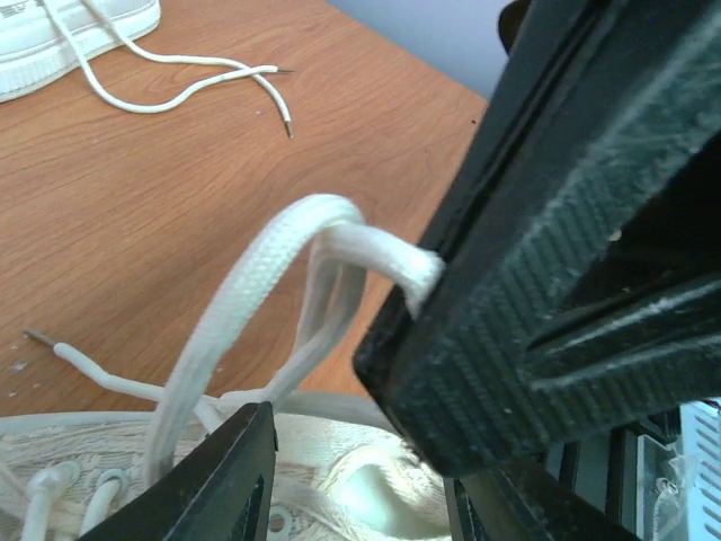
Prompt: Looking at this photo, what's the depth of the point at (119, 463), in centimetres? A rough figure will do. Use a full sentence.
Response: The point at (119, 463) sits 14 centimetres from the camera.

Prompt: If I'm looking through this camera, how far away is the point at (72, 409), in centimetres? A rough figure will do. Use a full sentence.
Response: The estimated depth of the point at (72, 409) from the camera is 18 centimetres.

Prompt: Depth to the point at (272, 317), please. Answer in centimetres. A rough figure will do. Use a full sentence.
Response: Seen from the camera, the point at (272, 317) lies at a depth of 24 centimetres.

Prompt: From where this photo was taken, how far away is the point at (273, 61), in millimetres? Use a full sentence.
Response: The z-distance from the camera to the point at (273, 61) is 414 millimetres.

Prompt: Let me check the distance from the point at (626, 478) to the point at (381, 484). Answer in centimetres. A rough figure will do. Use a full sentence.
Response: Going straight from the point at (626, 478) to the point at (381, 484) covers 18 centimetres.

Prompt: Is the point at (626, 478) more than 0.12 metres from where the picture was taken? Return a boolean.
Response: True

